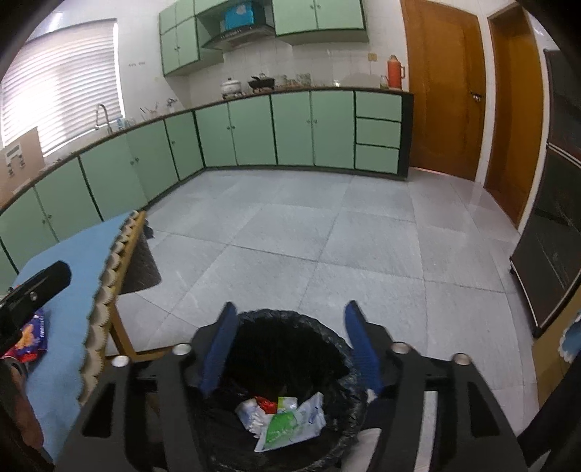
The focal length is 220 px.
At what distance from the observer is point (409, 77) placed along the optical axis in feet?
4.68

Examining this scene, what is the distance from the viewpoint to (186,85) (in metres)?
2.10

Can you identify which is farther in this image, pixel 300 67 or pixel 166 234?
pixel 300 67

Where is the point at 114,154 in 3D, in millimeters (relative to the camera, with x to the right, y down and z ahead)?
(-1362, -722, 1205)

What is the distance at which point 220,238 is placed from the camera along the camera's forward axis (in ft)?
3.88

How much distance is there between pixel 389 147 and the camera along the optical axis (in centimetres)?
152.8

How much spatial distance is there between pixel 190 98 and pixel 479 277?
134.26 inches

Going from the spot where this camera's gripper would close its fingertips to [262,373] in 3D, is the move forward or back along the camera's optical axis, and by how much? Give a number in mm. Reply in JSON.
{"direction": "forward", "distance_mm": 343}

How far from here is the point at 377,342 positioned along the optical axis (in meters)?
0.08

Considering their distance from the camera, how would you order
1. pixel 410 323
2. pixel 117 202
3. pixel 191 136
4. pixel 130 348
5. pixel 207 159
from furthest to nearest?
pixel 207 159, pixel 191 136, pixel 117 202, pixel 410 323, pixel 130 348

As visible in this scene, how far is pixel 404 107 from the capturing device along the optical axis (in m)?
1.28

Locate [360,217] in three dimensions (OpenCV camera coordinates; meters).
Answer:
(0.394, -0.173, 1.238)

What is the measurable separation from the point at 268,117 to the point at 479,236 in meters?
1.87

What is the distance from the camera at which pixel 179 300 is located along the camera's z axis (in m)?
0.84

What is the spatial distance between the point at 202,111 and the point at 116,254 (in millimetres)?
2189

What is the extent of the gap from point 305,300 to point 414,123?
2.03 meters

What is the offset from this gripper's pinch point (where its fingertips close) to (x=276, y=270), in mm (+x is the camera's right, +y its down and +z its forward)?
(-64, 60, 825)

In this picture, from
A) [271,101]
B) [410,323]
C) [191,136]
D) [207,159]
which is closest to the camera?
[410,323]

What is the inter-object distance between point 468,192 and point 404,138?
2.651 feet

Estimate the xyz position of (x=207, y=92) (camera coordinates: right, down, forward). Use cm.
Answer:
(-105.9, -194.9, 215.9)

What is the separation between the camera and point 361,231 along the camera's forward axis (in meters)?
1.14

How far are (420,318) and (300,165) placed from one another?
5.309 ft

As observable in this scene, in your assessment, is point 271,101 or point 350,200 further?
point 271,101

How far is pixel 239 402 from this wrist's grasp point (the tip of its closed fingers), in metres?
0.46

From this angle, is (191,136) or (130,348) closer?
(130,348)

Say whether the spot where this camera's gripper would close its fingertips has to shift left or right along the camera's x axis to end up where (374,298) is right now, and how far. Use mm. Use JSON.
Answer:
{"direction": "right", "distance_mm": 314}

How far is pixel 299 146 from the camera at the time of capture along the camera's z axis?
179.0cm
